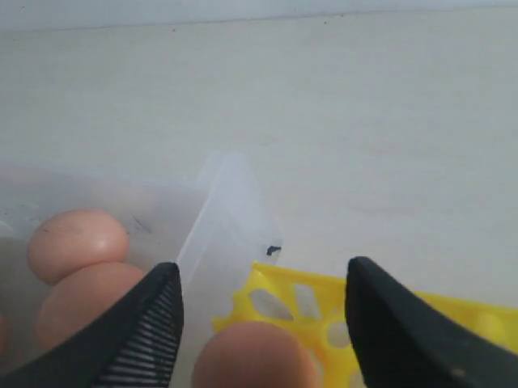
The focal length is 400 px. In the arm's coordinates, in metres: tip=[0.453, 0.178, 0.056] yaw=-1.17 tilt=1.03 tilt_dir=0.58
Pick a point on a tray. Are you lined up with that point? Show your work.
Tray: at (279, 296)
Spot straight below the gripper: (306, 358)
Error right in the image: about -0.008 m
Error up in the image: about 0.024 m
Image right, in the arm's axes = (cos(yaw), sin(yaw)) = (cos(-1.17), sin(-1.17)) = (0.390, -0.921)
Image up, in the arm's axes = (-sin(yaw), cos(yaw)) = (0.921, 0.390)
Move = error right * image right + error up * image up = -0.008 * (0.390, -0.921) + 0.024 * (0.921, 0.390) = (0.019, 0.017) m
Target = tip + move = (0.453, 0.178) + (0.019, 0.017) = (0.472, 0.195) m
Distance to move = sqrt(0.019^2 + 0.017^2) = 0.025 m
Lined up (within 0.02 m)? 0.025 >= 0.02, so no
